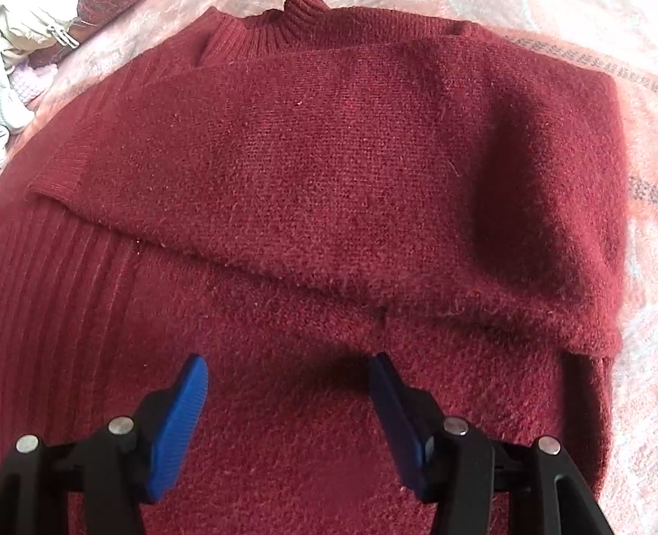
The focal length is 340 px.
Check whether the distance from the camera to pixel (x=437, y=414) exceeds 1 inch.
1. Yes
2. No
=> 1.
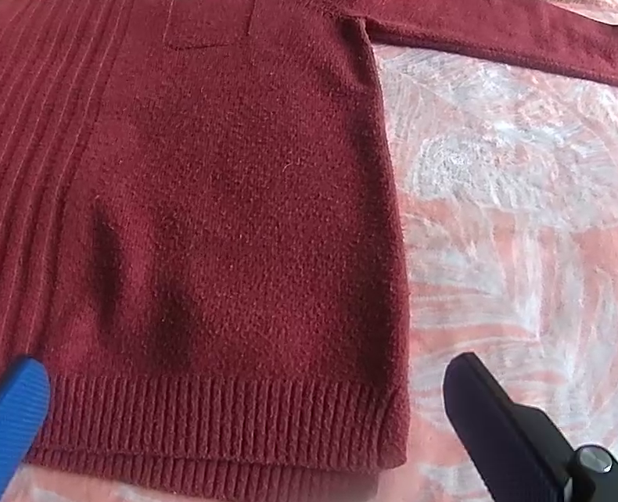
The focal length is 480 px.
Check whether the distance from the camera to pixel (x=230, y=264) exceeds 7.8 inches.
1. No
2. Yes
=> 2.
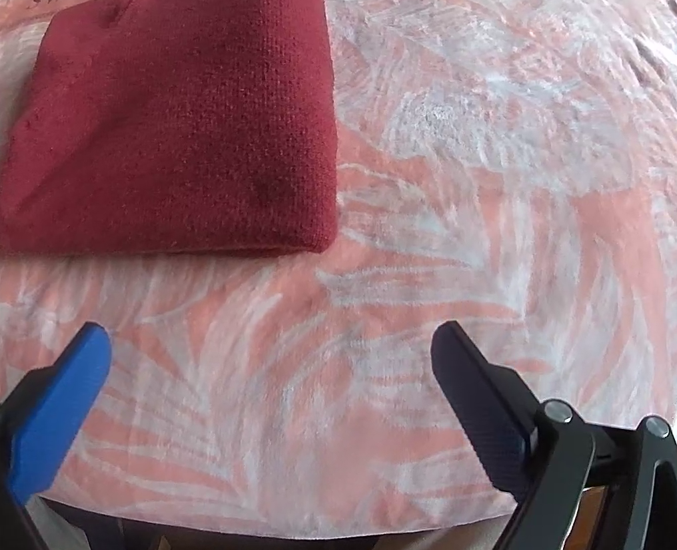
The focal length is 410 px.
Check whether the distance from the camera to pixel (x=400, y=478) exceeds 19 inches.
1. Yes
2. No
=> 2.
